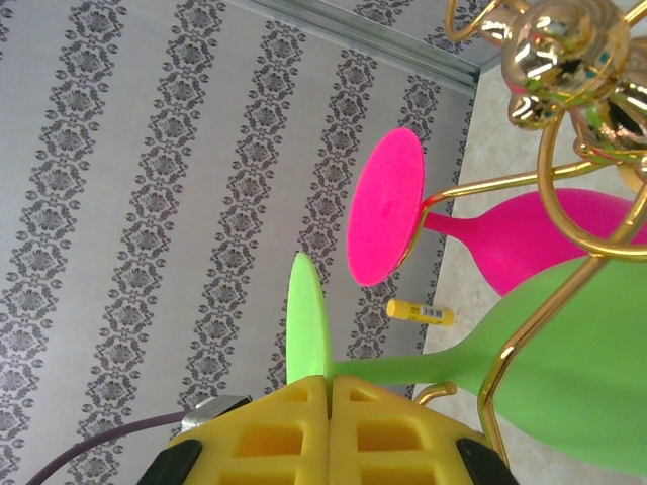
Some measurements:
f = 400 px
Query: Tell me the distance between the surface at column 622, row 325 and the surface at column 597, row 462.
Result: 4.7 centimeters
Query: How far do you reckon the surface at column 168, row 409 is from the surface at column 41, row 151?
Result: 43.5 centimeters
Query: Does the surface at column 622, row 325 lie farther from the camera than the surface at column 168, row 409?
Result: No
Query: Give me the depth of the surface at column 468, row 296.
Result: 59.1 centimeters
Query: The surface at column 597, row 462 — depth?
Result: 12.5 centimeters
Query: I'd like the distance from the camera to the surface at column 438, row 19.
Result: 62.5 centimeters
Query: From the camera, how far is the surface at column 41, row 151?
Result: 56.9 centimeters
Query: What is the depth value of the surface at column 345, row 137?
Result: 69.9 centimeters
